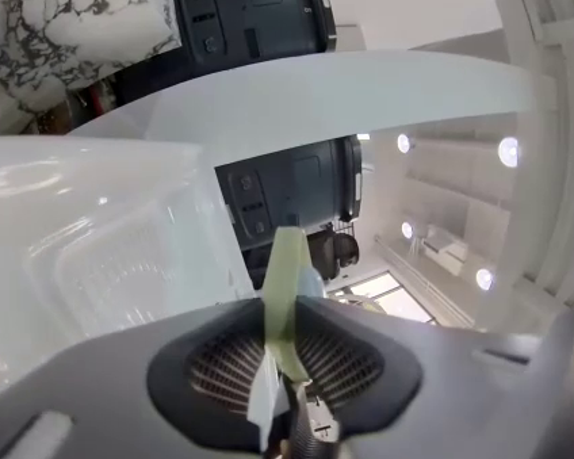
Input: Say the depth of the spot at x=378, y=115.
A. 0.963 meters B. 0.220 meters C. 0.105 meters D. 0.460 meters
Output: D
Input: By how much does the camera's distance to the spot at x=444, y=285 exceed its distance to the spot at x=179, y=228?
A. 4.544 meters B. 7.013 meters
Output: A
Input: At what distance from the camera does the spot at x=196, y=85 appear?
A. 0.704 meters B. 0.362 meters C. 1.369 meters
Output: B
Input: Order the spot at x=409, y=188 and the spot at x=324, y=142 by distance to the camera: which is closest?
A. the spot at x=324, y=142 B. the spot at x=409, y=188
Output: A
